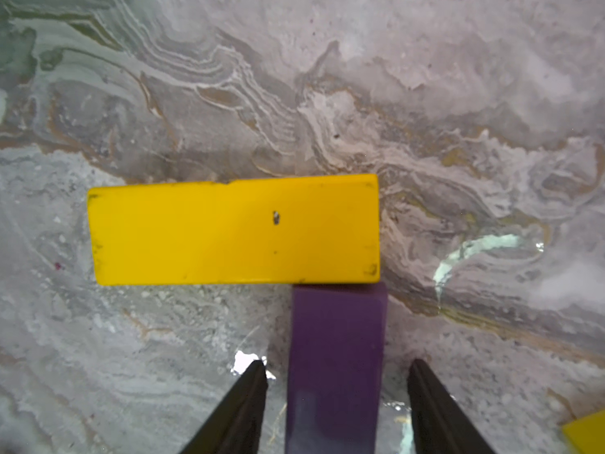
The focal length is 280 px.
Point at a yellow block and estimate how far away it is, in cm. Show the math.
Location: (283, 229)
Endpoints: (91, 236), (378, 228)
Span in the image = √((378 - 91)² + (236 - 228)²) = 287 px
Real span ≈ 8.9 cm
Distance from the camera = focal length · real span / span in the image = 280 · 8.9 / 287 = 8.7 cm
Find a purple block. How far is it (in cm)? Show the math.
Location: (338, 313)
Endpoints: (288, 373), (381, 379)
Span in the image = √((381 - 288)² + (379 - 373)²) = 93 px
Real span ≈ 2.8 cm
Distance from the camera = focal length · real span / span in the image = 280 · 2.8 / 93 = 8.4 cm
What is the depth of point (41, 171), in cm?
10.3
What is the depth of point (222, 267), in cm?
8.4
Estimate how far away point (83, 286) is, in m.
0.106
